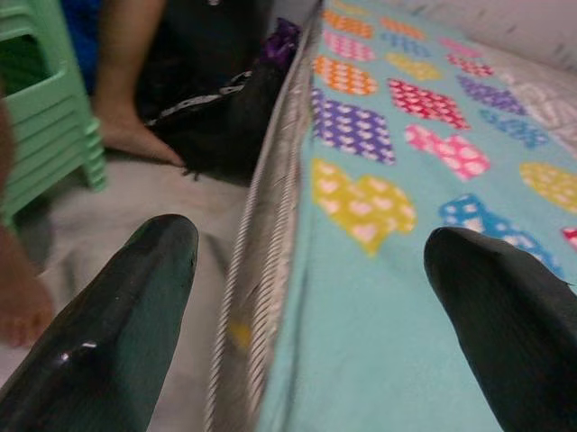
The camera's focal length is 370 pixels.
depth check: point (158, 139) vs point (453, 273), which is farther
point (158, 139)
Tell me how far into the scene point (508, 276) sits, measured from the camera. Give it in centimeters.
approximately 6.9 cm
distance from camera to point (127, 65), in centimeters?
approximately 78.2 cm
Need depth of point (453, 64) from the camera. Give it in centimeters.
approximately 88.9 cm
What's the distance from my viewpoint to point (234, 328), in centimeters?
approximately 26.7 cm
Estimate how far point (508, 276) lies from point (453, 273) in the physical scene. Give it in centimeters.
approximately 1.9 cm
